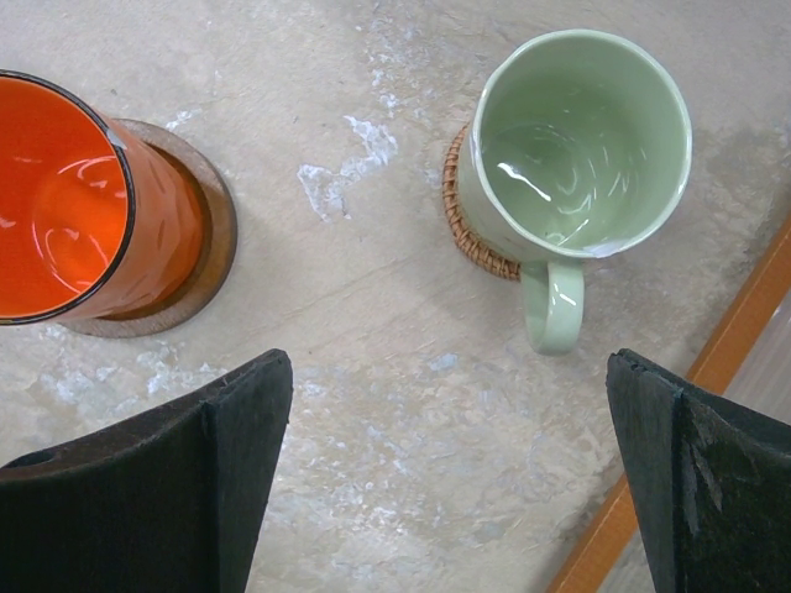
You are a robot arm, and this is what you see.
Is the orange mug at 61,210 sitting left or right of the fingertips? Format: JSON
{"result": "left"}

The distance from the gripper fingertips to the pale green mug at 577,142 is what? Measure in millimetres. Format: JSON
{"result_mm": 176}

The orange mug at 61,210: how far in front of the fingers, along the direction the hand points? Measure in millimetres. Format: JSON
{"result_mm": 113}

